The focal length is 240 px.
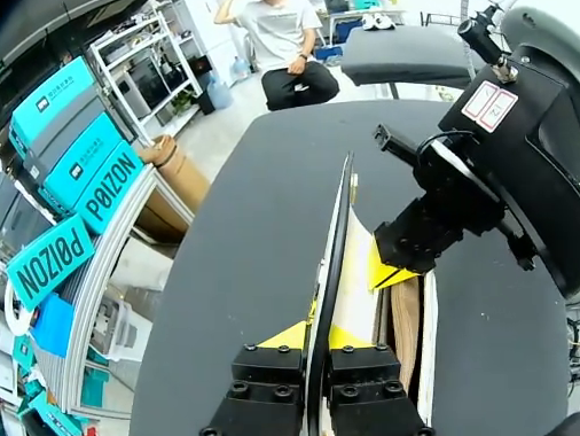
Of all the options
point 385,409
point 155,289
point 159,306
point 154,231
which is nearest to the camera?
point 385,409

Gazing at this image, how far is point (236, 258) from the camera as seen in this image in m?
0.40

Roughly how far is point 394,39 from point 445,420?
1.63m

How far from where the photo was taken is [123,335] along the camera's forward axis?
0.86m

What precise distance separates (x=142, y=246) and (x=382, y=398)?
4.298ft

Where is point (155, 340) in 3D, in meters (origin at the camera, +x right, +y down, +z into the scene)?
(-0.251, 0.211, 0.350)

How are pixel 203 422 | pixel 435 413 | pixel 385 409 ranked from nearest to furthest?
1. pixel 385 409
2. pixel 435 413
3. pixel 203 422

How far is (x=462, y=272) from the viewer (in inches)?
10.28

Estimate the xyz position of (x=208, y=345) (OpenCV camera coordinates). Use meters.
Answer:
(-0.129, 0.189, 0.317)

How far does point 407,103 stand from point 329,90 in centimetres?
94.1

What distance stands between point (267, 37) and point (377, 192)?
4.898ft

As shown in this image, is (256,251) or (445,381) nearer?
(445,381)

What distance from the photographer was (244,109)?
2.98 meters

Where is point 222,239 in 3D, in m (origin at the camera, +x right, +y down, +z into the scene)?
(-0.125, 0.038, 0.439)

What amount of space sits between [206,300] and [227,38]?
475.7 cm

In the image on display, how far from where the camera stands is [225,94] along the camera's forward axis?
3.22 m

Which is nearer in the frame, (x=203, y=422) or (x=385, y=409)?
(x=385, y=409)

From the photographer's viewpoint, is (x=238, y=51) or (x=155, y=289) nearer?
(x=155, y=289)

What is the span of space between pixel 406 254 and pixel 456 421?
0.24 meters

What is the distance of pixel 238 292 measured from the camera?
14.12 inches

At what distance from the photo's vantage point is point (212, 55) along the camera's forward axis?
3.24 metres

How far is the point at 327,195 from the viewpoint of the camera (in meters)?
0.42

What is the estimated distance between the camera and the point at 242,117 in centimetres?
282.8
